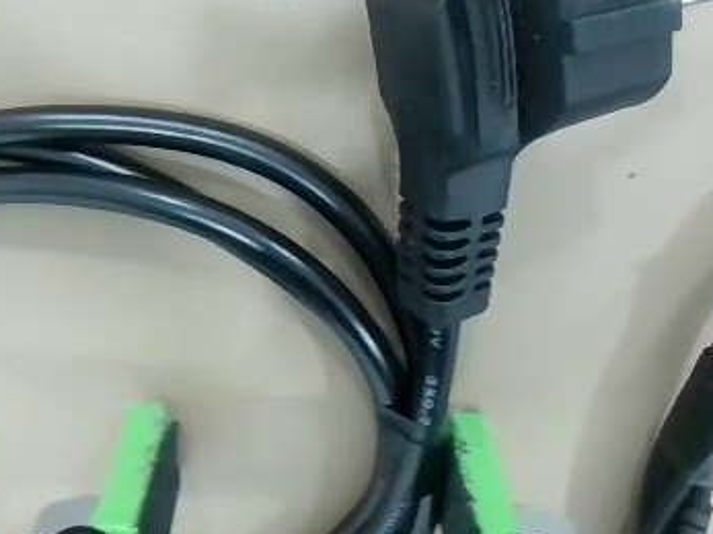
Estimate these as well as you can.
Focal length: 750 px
**What's the camera's distance to the spot at pixel [352, 417]? Give it in cm. Answer in JSON.**
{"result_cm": 15.0}

**What is the true 3D distance from the spot at pixel [185, 432] to the spot at pixel [140, 7]? Give it in cm. Answer in JSON.**
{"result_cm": 8.6}

**What's the distance from my viewpoint to the spot at pixel [477, 278]? Give it in cm. Answer in JSON.**
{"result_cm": 11.5}

**Compared with the spot at pixel [346, 409], is the spot at pixel [467, 479] closer to the camera? Answer in JSON.**
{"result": true}

**How far apart, point to point, are the spot at pixel [477, 278] and the spot at pixel [346, 409]? Give it in cm. Answer in JSON.**
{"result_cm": 4.8}

**Report the depth value at the spot at pixel [140, 7]. Give it in cm. Answer in JSON.**
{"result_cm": 13.7}

